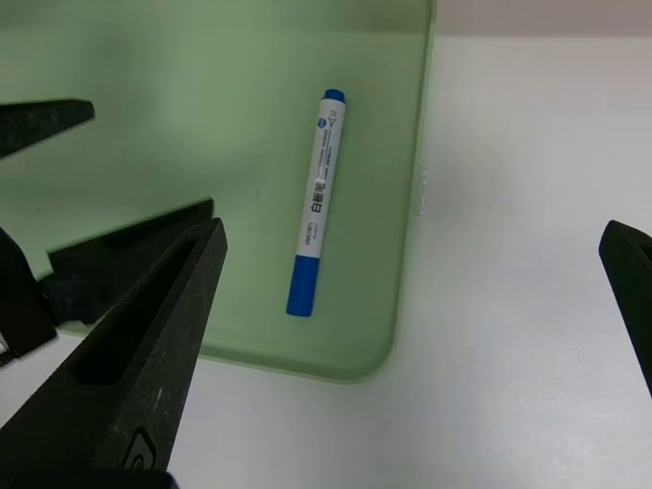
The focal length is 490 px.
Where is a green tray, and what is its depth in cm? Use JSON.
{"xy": [145, 50], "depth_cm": 35.9}
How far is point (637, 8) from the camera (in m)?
0.29
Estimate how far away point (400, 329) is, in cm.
30.9
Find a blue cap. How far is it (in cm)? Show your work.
Position in the image: (303, 286)
Edges: (298, 315), (308, 257)
Span in the image = sqrt((308 - 298)**2 + (315 - 257)**2) = 59 px
Real span ~ 3.7 cm
Depth = focal length * real span / span in the image = 490 * 3.7 / 59 = 30.7 cm
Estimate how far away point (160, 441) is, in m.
0.08
